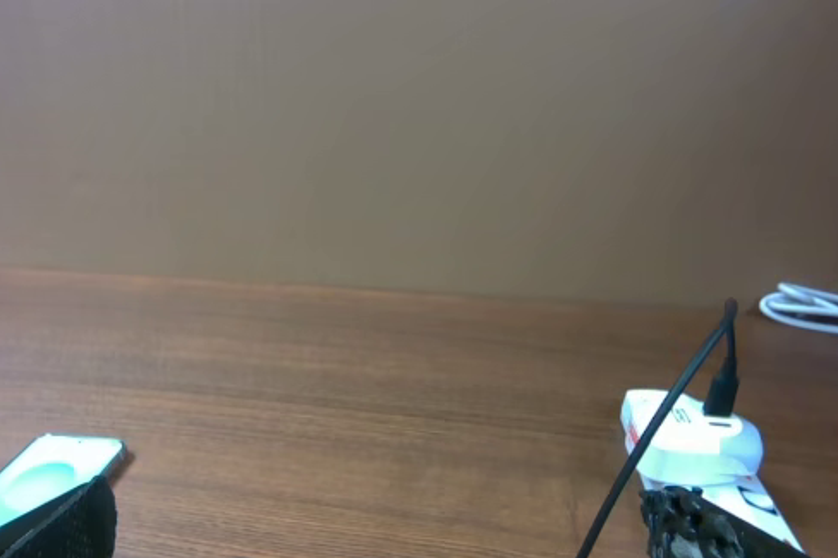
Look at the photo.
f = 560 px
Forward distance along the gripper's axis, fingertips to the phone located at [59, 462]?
around 21.7 centimeters
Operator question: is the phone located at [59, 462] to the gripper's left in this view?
yes
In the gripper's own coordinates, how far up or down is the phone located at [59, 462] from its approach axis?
17.5 centimeters down
